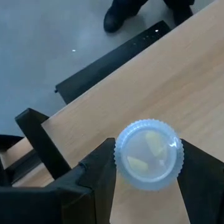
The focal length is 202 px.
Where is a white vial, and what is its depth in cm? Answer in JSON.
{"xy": [148, 154], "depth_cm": 9.4}
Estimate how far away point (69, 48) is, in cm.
120.9
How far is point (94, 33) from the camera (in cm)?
122.6
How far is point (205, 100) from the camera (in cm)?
15.8
